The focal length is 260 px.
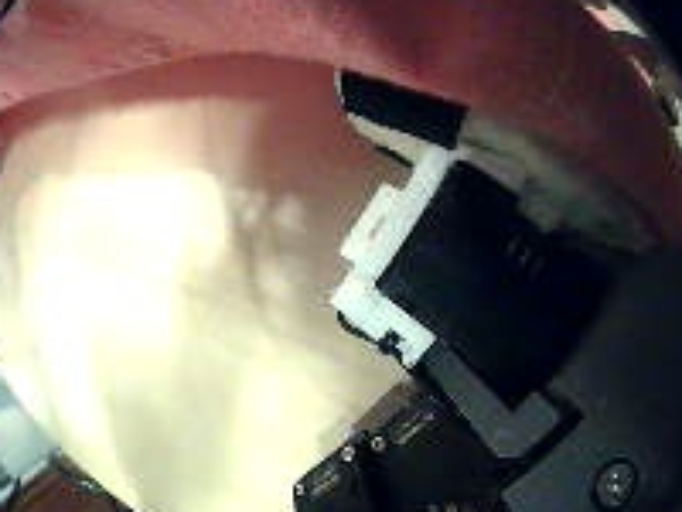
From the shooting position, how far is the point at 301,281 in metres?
0.082

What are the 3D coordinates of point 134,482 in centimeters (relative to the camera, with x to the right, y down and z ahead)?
(-15.2, 17.6, 10.5)

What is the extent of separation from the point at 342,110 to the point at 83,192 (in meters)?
0.124

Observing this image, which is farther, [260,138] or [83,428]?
[83,428]

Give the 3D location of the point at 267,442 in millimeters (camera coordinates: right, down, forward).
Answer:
(-28, 80, 89)

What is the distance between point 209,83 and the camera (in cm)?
7.8

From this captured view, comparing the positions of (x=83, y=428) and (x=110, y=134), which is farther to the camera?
(x=83, y=428)

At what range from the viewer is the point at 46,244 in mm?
91

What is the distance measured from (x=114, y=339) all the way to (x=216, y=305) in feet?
0.233

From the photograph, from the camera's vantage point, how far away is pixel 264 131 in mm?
79

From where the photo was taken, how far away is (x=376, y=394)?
0.084 meters

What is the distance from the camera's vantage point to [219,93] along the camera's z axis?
0.258 ft

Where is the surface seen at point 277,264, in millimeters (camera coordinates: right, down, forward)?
(-20, 2, 82)

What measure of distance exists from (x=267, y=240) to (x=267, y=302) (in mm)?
21

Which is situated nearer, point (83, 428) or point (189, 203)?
point (189, 203)

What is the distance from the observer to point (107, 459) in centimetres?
10.6

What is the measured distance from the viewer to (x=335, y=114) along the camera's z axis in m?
0.077

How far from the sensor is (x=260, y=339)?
0.085 m

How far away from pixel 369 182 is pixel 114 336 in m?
0.135

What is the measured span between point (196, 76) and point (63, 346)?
18.1 centimetres
